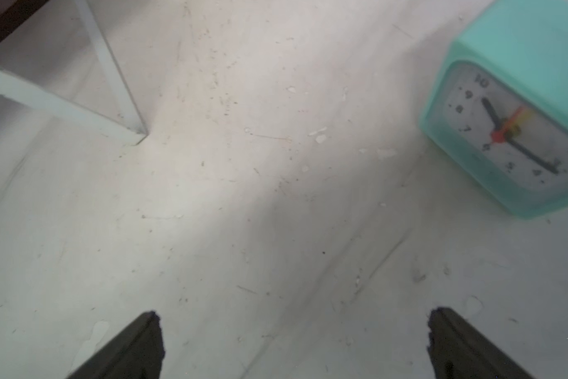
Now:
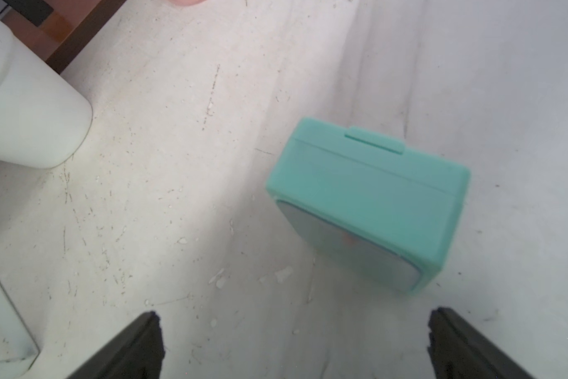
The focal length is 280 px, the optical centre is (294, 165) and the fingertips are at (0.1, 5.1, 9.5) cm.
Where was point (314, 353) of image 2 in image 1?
[394, 227]
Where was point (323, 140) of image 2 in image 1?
[547, 8]
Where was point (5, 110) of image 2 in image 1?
out of view
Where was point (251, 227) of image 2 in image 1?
[365, 101]
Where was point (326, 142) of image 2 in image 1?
[549, 12]
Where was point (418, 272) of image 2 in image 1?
out of view
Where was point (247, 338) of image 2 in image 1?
[334, 192]
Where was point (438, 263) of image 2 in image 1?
out of view
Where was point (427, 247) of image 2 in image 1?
out of view
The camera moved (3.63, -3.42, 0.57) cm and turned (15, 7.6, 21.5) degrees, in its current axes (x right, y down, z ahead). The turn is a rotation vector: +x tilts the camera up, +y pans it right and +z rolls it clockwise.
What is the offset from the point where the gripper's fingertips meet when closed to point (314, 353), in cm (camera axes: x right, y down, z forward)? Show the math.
Same point in image 1: (394, 227)
Lens distortion: small, but non-square pixels can throw off triangulation
Estimated depth ≈ 12.9 cm
Right of the camera ≈ 0.9 cm
Down from the camera ≈ 8.1 cm
Offset = (right, down, depth) - fingertips = (0.9, 8.1, 12.9) - (0.1, 5.1, 9.5) = (0.8, 3.0, 3.4) cm
Is that point where the fingertips would close? no
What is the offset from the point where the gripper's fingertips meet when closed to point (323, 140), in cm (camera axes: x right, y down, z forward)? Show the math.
Same point in image 1: (547, 8)
Lens distortion: small
With the camera's turn undone = (547, 8) rotated by (-15, -7.6, -21.5) degrees = (416, 44)
Disparity in y = 44 - 140 = -96 px
Pixels from centre = 44 - 165 = -121 px
Depth = (focal length × move down - pixels from centre × move ahead) / disparity = (280 × (-3.42) - (-121) × 0.57) / (-96) = (-957.6 - (-68.97)) / (-96) = -888.63 / (-96) = 9.3 cm
Right of the camera = (x - centre x) × depth / focal length = (323 - 294) × 9.3 / 280 = 1.0 cm
Down from the camera = (y - centre y) × depth / focal length = (140 - 165) × 9.3 / 280 = -0.8 cm
Offset = (right, down, depth) - fingertips = (1.0, -0.8, 9.3) - (0.1, 5.1, 9.5) = (0.9, -5.9, -0.2) cm
Is that point where the fingertips would close? no
